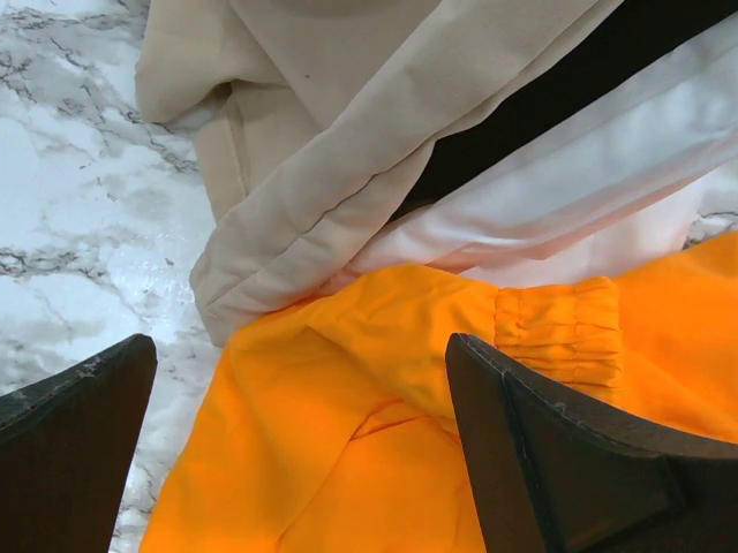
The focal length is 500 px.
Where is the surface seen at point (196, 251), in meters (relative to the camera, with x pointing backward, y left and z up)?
(-0.300, 0.106, 0.015)

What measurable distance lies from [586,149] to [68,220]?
281 mm

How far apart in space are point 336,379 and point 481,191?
0.119 meters

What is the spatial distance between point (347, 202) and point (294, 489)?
0.161 metres

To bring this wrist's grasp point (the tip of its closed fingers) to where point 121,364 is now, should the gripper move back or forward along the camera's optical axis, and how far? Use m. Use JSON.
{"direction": "back", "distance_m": 0.030}

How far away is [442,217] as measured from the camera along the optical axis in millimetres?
190

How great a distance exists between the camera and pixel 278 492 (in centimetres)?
25.3

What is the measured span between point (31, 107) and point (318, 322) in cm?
24.4

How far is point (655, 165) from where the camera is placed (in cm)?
13.1

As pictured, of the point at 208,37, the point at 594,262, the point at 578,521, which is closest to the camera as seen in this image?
the point at 578,521

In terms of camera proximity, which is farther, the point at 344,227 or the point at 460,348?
the point at 344,227

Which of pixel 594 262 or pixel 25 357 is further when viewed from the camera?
pixel 594 262

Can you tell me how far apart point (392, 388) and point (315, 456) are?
0.077 meters

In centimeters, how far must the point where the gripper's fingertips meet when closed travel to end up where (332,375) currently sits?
10.0

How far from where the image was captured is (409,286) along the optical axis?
191mm

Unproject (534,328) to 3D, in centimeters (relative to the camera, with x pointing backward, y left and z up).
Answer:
(-17.5, -5.6, -1.8)

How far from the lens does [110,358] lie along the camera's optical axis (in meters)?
0.113

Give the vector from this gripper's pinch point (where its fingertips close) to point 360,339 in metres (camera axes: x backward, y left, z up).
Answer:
(-0.044, -0.016, -0.003)

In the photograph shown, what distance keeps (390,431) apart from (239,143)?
0.631 ft

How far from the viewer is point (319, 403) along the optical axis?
0.248 meters

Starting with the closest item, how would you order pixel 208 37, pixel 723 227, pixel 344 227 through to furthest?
pixel 344 227 → pixel 208 37 → pixel 723 227

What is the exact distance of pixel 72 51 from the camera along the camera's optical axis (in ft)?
0.992

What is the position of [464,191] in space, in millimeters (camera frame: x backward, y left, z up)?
(-183, -34, 30)

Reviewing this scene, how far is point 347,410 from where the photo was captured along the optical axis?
0.826 feet

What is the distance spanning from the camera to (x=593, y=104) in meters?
0.149

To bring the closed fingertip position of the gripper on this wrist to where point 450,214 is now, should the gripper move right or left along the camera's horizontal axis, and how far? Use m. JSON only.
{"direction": "right", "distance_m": 0.049}

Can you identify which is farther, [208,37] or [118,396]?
[208,37]
